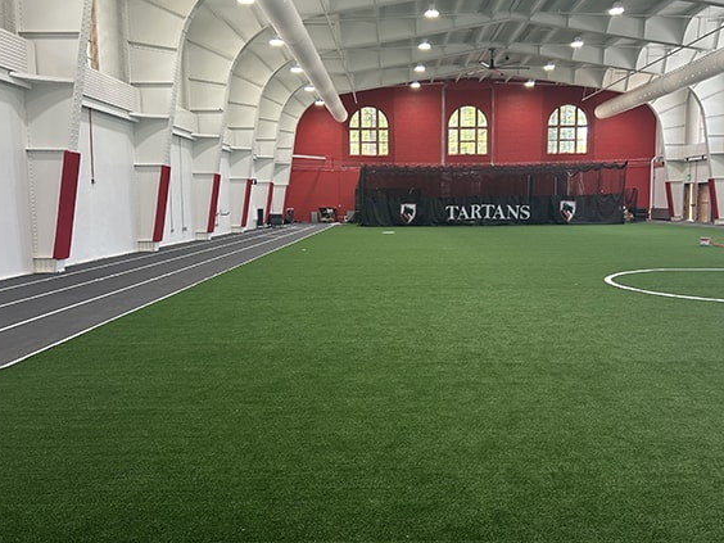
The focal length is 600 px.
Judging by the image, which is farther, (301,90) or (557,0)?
(301,90)

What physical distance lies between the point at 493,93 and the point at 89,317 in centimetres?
3799

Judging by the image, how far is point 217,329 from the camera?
289 inches

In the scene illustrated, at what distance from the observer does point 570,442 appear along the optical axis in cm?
370

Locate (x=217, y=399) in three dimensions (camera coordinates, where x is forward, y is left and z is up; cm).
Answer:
(473, 112, -100)

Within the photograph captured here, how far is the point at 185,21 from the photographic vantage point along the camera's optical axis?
18.4 metres

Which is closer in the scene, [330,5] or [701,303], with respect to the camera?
[701,303]

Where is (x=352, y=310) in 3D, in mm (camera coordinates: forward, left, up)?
(8445, 129, -543)

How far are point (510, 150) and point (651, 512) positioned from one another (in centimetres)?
4103

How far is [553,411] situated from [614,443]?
612 millimetres

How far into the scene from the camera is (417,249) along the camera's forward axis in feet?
61.5

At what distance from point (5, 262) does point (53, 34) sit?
196 inches

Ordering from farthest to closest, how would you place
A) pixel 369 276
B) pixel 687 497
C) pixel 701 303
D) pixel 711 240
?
pixel 711 240 → pixel 369 276 → pixel 701 303 → pixel 687 497

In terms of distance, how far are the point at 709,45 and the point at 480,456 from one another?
31.5m

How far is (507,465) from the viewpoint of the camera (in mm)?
3414

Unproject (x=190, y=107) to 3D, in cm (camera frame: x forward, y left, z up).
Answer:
(2441, 687, 662)

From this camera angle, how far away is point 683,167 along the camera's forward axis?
38.8 meters

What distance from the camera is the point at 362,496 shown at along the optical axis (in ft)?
10.2

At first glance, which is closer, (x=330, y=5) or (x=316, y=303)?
(x=316, y=303)

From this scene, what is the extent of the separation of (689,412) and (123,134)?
17954mm

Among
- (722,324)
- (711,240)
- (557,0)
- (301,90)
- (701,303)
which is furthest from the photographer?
(301,90)

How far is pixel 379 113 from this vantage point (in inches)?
1658

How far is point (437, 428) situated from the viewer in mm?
4015
